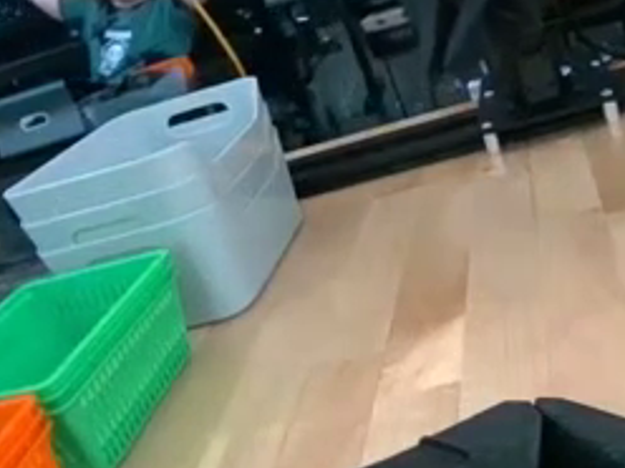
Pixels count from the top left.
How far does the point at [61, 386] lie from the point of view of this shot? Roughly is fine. About 44 cm.
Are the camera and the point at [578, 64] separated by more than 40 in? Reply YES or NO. NO
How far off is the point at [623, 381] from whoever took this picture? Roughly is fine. It's roughly 36 cm from the lens.
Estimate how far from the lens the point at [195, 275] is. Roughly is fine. 60 cm from the camera.
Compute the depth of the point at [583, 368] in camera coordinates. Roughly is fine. Looks like 38 cm.
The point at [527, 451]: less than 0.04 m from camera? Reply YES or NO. NO
